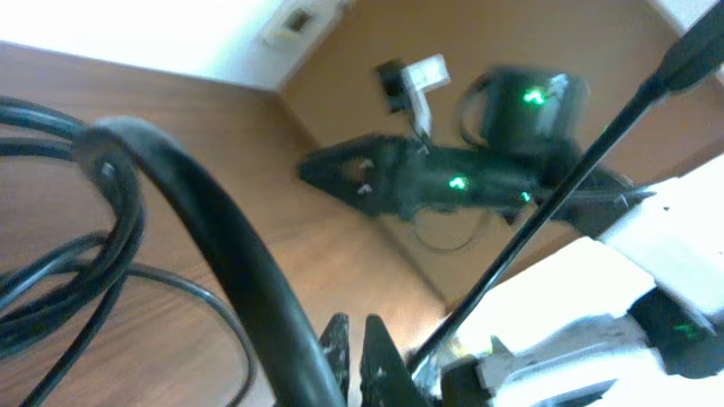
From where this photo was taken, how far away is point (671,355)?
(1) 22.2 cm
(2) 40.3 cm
2
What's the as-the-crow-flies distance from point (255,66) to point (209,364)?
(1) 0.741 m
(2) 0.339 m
1
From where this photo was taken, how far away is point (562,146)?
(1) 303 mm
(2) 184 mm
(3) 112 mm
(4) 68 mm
1
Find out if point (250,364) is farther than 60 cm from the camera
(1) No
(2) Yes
1
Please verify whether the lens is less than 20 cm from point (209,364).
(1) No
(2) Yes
1
